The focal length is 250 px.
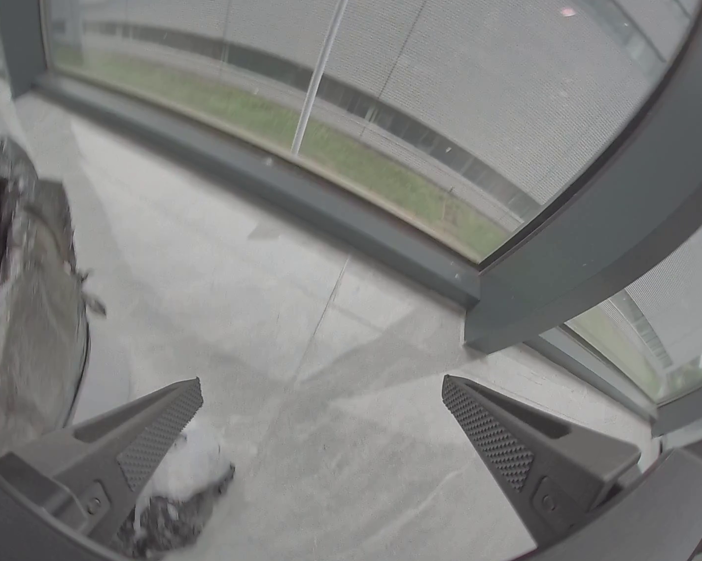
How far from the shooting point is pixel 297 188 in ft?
1.378

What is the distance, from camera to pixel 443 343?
0.439 meters

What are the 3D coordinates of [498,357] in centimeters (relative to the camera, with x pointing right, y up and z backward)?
(29.5, -15.6, -47.7)

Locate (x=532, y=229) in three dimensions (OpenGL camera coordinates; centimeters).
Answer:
(32.5, 8.3, -40.5)

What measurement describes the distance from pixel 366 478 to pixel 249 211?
0.442 m

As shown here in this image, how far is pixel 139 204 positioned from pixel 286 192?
0.844ft

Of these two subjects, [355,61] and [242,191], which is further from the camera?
[242,191]

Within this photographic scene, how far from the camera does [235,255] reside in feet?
1.192

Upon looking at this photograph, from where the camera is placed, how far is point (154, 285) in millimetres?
289

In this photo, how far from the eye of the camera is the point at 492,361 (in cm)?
46.5

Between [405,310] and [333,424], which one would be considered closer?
[333,424]

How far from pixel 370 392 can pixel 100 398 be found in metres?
0.344

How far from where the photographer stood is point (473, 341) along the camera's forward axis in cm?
43.9

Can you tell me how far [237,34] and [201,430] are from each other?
0.580 meters

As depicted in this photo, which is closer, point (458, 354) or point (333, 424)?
point (333, 424)

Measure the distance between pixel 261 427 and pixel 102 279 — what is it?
11.53 inches

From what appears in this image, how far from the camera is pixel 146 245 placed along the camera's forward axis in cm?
30.6

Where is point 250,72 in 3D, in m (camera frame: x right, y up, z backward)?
(-0.163, 0.354, -0.329)

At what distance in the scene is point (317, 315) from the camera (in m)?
0.372

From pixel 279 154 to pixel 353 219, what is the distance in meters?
0.196

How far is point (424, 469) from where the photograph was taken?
0.324 m
